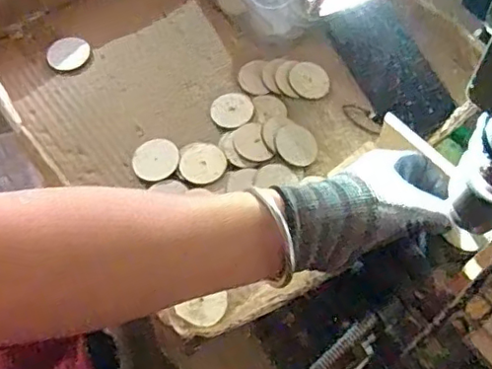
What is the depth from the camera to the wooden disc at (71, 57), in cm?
60.7
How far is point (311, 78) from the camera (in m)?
0.59
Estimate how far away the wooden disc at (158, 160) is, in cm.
54.5
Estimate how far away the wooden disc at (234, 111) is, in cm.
57.7
